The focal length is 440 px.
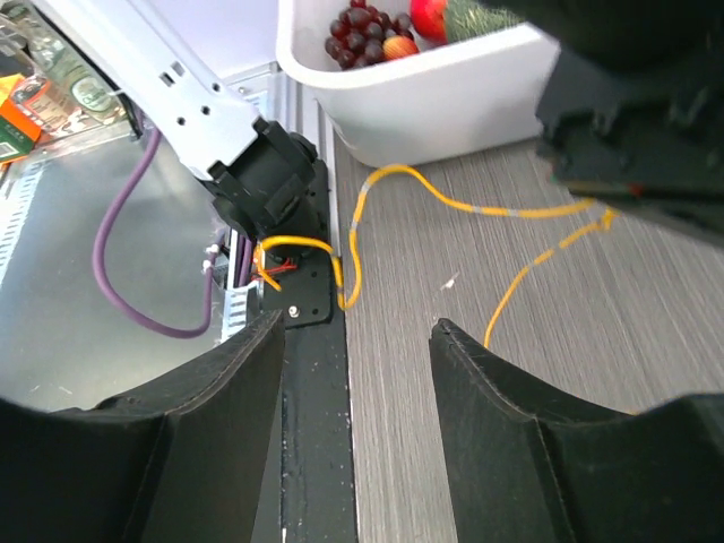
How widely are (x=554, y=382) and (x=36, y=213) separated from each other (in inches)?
27.41

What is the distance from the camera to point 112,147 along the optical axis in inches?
25.37

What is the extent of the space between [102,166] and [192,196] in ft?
0.638

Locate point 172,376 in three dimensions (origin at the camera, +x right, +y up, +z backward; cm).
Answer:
(-4.0, -2.2, -9.1)

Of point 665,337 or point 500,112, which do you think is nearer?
point 665,337

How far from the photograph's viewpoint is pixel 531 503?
0.065 meters

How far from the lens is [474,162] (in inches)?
17.83

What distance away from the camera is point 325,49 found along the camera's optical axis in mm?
499

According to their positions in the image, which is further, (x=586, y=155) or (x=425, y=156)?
(x=425, y=156)

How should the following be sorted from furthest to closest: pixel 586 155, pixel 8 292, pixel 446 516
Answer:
pixel 8 292
pixel 446 516
pixel 586 155

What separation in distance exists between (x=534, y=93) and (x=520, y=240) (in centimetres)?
12.6

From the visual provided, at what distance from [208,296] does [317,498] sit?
22.4cm

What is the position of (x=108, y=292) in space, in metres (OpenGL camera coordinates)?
(-0.175, -0.015, -0.301)

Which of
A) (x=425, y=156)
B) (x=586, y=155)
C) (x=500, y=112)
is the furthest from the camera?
(x=425, y=156)

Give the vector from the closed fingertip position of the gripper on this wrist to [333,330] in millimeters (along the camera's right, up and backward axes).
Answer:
(-25, -37, -260)

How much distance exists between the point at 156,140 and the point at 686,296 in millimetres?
426

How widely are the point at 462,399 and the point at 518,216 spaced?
1.122 feet

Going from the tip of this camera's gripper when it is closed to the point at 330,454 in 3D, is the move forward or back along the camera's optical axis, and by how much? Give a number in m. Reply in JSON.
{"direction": "forward", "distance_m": 0.209}

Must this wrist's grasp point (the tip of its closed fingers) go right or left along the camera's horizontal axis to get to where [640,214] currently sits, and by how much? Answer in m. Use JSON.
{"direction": "right", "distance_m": 0.073}

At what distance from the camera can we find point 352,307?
41.5 cm

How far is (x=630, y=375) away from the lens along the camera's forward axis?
32.5cm

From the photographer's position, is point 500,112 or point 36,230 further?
point 36,230

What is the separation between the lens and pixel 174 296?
47.9 centimetres

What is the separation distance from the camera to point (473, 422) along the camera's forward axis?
92mm

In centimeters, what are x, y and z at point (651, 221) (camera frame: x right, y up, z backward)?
(7.4, 1.3, -11.4)

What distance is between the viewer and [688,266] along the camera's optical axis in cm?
34.8

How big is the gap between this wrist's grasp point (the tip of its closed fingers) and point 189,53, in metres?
0.246
